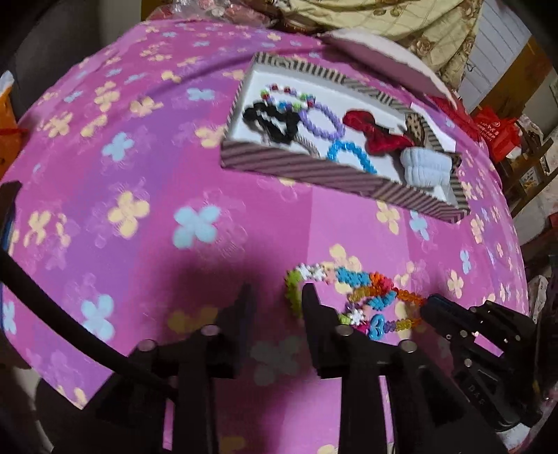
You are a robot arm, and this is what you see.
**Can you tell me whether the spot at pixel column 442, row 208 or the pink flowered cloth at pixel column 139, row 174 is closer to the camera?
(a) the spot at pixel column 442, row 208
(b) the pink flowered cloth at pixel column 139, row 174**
(b)

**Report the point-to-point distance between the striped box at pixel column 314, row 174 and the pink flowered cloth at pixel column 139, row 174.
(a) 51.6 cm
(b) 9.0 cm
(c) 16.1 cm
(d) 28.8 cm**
(c)

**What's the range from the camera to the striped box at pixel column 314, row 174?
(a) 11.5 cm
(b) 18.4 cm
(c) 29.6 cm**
(b)

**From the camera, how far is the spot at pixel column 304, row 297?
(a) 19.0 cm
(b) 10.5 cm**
(b)

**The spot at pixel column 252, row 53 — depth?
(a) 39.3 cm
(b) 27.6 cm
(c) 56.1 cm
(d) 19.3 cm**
(b)

